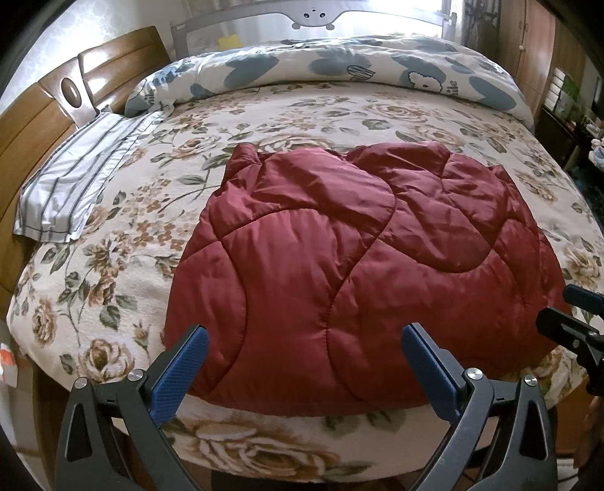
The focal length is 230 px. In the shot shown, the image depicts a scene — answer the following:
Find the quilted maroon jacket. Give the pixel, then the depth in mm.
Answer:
(340, 264), 180 mm

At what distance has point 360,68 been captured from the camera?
25.02 inches

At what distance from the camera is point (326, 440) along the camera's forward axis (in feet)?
0.57

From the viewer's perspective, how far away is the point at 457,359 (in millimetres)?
136

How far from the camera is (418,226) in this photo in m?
0.19

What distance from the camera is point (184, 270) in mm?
197

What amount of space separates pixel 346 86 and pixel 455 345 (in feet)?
2.83

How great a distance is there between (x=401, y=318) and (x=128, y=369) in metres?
0.33

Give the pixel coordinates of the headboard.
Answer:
(45, 113)

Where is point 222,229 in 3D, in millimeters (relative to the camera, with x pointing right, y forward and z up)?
(-75, 215, 24)

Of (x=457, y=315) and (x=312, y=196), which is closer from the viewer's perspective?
(x=457, y=315)

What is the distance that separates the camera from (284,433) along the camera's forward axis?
180mm

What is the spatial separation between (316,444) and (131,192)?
0.62m

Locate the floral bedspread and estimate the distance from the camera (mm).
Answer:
(113, 287), 298 mm

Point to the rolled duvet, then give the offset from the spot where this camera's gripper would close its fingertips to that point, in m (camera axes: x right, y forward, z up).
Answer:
(340, 64), offset (0.146, 0.505, 0.726)

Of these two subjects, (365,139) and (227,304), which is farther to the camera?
(365,139)

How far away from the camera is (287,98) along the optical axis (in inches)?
25.29

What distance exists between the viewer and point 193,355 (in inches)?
3.60

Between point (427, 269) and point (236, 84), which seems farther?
point (236, 84)

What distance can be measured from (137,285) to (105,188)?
0.45 m

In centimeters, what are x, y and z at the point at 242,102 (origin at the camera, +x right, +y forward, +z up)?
(-19.7, 66.2, 52.1)
